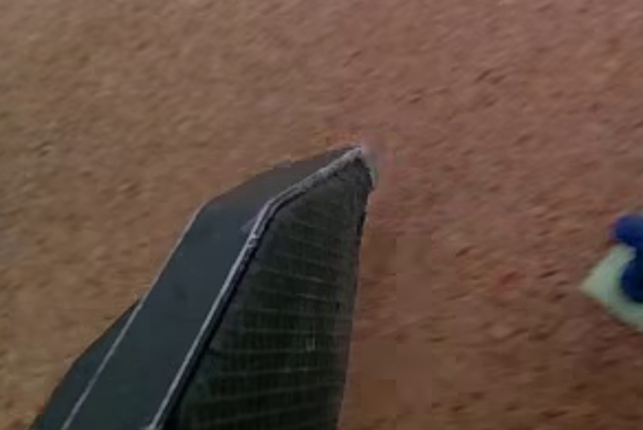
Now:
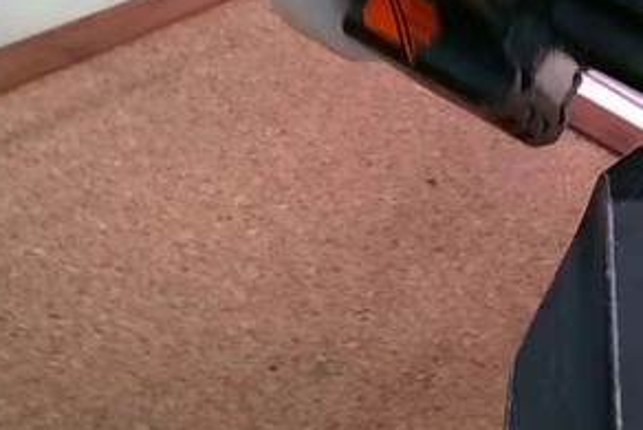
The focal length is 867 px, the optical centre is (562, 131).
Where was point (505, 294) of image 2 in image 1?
[233, 59]
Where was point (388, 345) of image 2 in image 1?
[78, 168]
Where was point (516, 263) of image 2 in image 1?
[246, 22]
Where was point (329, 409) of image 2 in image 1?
out of view
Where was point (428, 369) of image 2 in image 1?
[133, 175]
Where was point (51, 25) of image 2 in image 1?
out of view
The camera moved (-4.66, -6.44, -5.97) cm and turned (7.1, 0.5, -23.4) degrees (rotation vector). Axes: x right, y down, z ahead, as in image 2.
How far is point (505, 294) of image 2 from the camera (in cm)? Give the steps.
In image 1: (233, 59)
Lens distortion: small
Without the rotation = (233, 59) rotated by (-7.1, -0.5, 23.4) degrees = (262, 38)
Shift in y = 38 - 294 = -256 px
Pixels from centre = 38 - 131 = -93 px
Depth = (focal length * move down - pixels from centre * move ahead) / shift = (867 * (-6.44) - (-93) * (-5.97)) / (-256) = (-5583.48 - 555.21) / (-256) = -6138.69 / (-256) = 24.0 cm
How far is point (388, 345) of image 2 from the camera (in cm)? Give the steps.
In image 1: (78, 168)
Lens distortion: too large to triangulate
Estimated depth ≈ 21.8 cm
